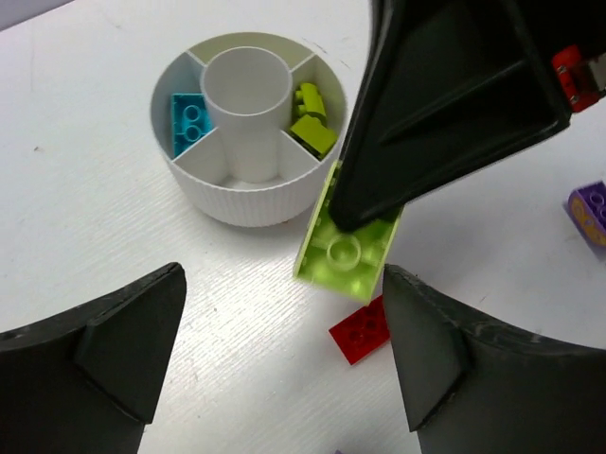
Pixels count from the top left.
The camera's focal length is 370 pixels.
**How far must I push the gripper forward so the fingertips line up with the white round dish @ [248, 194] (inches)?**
Close to 3.9 in.

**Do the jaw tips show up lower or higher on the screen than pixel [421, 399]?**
In the picture, the jaw tips appear higher than pixel [421, 399].

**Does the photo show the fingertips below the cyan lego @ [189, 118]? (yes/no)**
Yes.

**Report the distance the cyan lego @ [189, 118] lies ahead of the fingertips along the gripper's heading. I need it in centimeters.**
The cyan lego @ [189, 118] is 18.6 cm ahead.

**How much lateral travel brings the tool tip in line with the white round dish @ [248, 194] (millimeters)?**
Best guess: 28 mm left.

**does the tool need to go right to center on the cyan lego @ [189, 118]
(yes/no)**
No.

